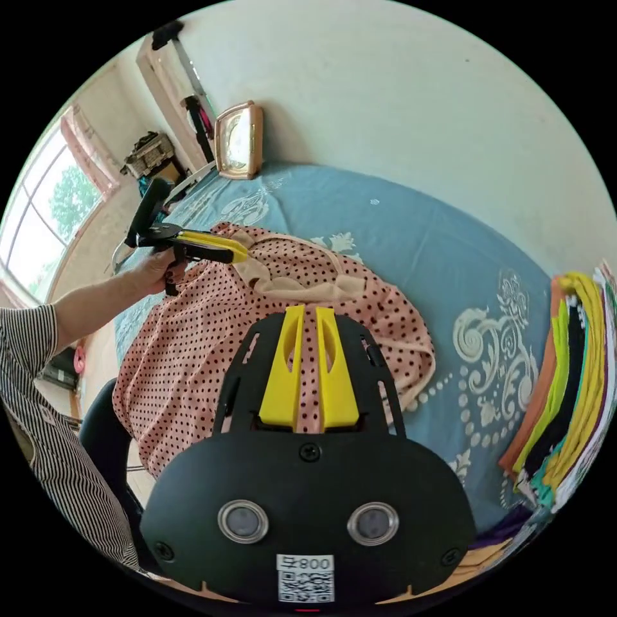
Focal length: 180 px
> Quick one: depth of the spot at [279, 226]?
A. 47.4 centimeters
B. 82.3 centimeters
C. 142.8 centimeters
A
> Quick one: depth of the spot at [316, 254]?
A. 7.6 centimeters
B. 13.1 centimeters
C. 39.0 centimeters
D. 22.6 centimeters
C
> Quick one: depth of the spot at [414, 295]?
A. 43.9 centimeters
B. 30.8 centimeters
B
